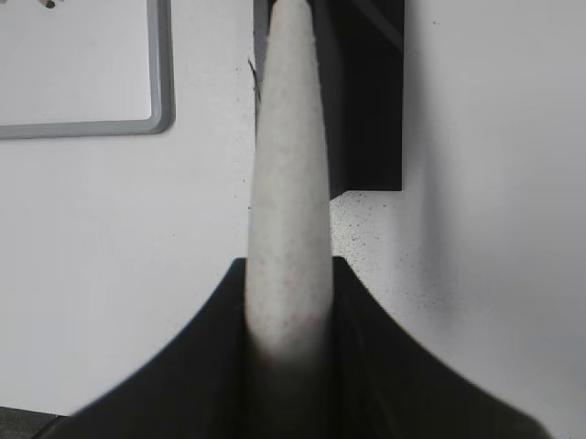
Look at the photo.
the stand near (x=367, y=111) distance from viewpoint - 9.8 inches
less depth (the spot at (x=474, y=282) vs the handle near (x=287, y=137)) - The handle near (x=287, y=137)
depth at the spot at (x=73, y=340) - 12.1 inches
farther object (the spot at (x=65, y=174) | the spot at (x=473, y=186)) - The spot at (x=65, y=174)
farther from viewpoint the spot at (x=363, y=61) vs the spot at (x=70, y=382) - The spot at (x=70, y=382)
